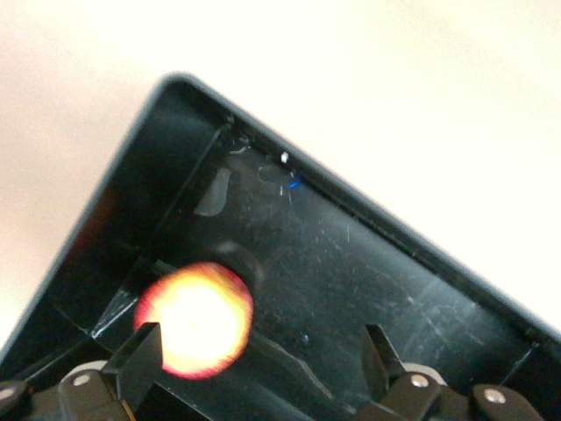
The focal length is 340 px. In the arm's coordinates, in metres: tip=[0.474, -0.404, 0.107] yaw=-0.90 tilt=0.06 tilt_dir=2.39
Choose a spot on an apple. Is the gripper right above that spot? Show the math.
Apple: pixel (195, 319)
Spot straight below the gripper: (279, 278)
Gap right in the picture: about -0.047 m
Gap up in the picture: about -0.008 m
Picture right, in the arm's axes = (cos(yaw), sin(yaw)) = (cos(-0.90), sin(-0.90)) = (0.622, -0.783)
Picture up, in the arm's axes = (-sin(yaw), cos(yaw)) = (0.783, 0.622)
Move = gap right * picture right + gap up * picture up = -0.047 * (0.622, -0.783) + (-0.008) * (0.783, 0.622) = (-0.035, 0.032) m
Target = tip + move = (0.474, -0.404) + (-0.035, 0.032) = (0.439, -0.372) m
Distance to move = sqrt((-0.035)^2 + 0.032^2) = 0.047 m
Lined up (within 0.02 m)? 0.047 >= 0.02, so no
